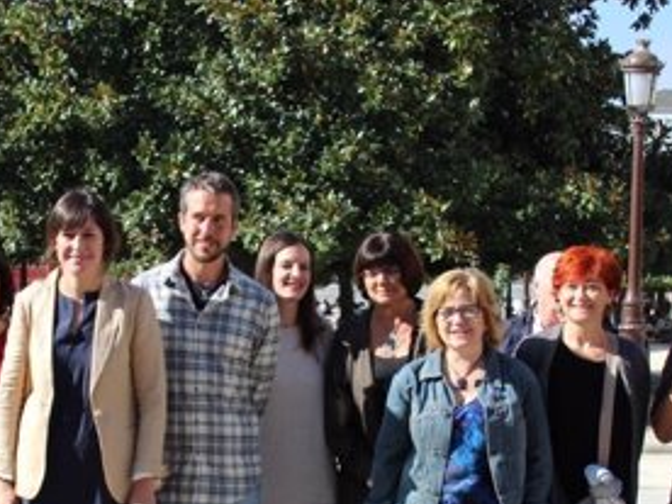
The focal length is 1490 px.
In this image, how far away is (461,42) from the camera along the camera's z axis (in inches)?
667

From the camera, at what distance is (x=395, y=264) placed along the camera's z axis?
5.03m

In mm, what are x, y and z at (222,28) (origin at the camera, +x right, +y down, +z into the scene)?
(-1306, -2573, 17208)

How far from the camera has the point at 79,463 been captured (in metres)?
4.49

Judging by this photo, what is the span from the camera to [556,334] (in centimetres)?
525

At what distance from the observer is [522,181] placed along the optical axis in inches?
708

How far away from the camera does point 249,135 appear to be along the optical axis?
17.3m

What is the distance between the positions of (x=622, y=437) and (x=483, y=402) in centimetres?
58

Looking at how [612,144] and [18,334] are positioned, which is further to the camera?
[612,144]

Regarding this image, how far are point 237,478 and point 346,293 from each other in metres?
13.7

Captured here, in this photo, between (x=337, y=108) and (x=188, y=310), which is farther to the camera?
(x=337, y=108)

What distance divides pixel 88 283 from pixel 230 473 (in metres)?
0.74

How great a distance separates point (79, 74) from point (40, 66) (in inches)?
19.8

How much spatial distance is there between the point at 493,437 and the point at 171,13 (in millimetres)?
13982

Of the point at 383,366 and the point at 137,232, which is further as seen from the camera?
the point at 137,232

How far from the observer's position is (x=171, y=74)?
18.0 metres

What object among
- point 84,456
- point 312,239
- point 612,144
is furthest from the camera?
point 612,144

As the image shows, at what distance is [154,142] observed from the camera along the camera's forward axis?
17.7 meters

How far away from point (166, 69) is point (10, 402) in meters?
13.9

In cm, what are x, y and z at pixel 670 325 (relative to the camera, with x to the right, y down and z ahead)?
(1167, 256, 5212)

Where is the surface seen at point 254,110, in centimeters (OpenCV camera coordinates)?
(-94, -162, 1716)

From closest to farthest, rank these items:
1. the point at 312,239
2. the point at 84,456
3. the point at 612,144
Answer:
1. the point at 84,456
2. the point at 312,239
3. the point at 612,144

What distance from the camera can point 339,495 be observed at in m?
5.01
